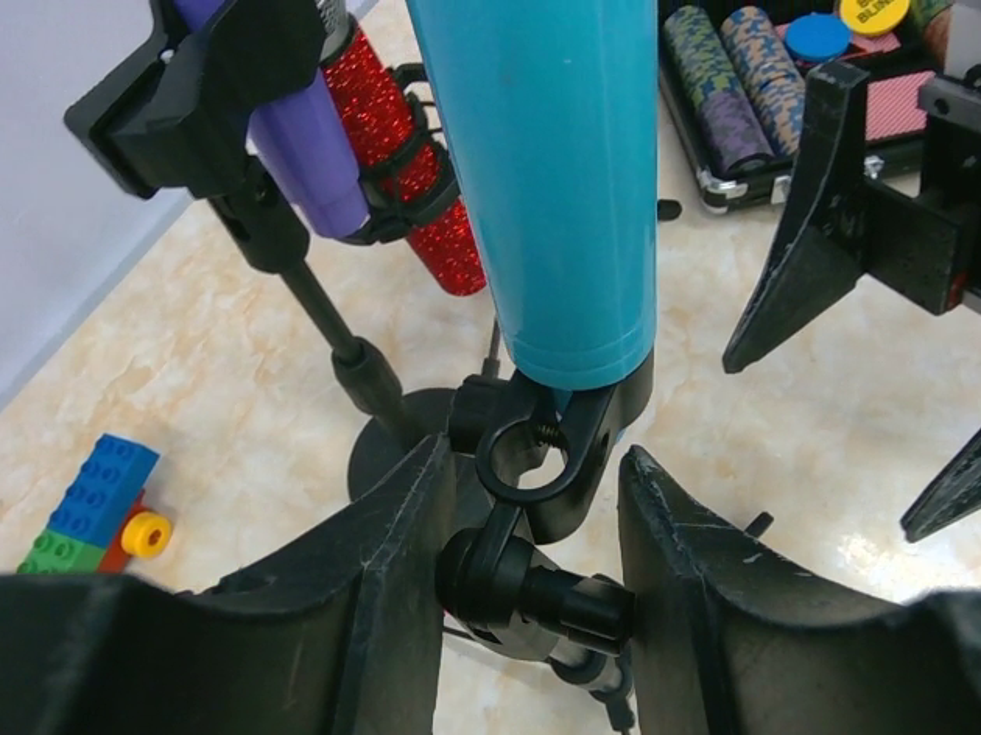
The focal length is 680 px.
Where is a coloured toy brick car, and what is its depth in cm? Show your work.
Location: (103, 530)
Endpoints: (63, 497), (156, 555)
Apparent span = sqrt((156 - 63)**2 + (555 - 497)**2) = 110 px
True span ~ 6.4 cm
Distance from the camera = focal length * true span / apparent span = 680 * 6.4 / 110 = 39.6 cm
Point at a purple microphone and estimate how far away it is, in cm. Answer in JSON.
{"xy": [296, 131], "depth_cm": 22.8}
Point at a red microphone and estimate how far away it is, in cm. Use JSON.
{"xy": [365, 89], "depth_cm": 28.1}
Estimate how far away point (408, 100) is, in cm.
31.2
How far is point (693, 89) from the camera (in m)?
0.509
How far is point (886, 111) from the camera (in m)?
0.495
